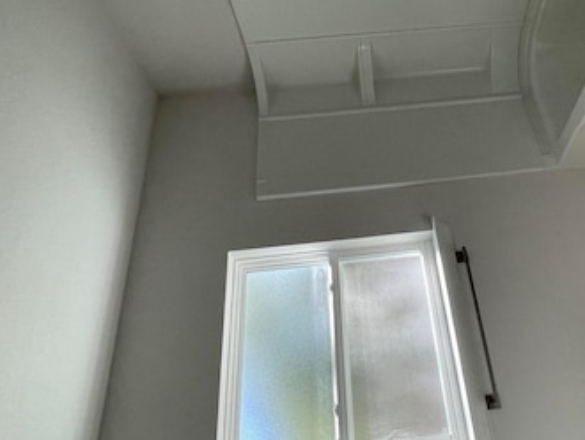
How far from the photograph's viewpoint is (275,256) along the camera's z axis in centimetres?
187

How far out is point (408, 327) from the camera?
165 centimetres

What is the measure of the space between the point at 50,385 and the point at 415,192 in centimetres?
131

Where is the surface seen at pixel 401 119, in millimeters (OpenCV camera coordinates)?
(506, -454, 2033)

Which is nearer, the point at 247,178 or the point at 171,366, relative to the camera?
the point at 171,366

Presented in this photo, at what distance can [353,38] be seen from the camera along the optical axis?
1.99 metres

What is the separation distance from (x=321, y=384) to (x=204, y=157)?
1.10 m

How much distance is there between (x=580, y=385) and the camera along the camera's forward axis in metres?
1.32

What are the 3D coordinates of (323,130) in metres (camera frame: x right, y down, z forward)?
(0.16, -0.40, 2.09)

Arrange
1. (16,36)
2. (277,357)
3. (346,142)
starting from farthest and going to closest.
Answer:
(346,142)
(277,357)
(16,36)

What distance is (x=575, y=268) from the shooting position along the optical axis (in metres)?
1.52

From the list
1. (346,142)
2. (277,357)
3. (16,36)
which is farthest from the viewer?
(346,142)

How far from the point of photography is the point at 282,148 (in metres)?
2.07

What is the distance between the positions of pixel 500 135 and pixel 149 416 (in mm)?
1683

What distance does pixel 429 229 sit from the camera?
1.74 m

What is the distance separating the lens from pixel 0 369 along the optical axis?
49.0 inches

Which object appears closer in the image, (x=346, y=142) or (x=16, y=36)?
(x=16, y=36)

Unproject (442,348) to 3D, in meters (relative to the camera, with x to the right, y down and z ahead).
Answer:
(0.55, 0.46, 1.57)

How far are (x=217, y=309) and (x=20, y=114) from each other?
79 cm

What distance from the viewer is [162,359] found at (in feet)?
5.46

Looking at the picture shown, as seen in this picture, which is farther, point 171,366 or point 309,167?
point 309,167

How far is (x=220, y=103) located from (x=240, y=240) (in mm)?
776

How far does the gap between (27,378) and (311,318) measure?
83cm
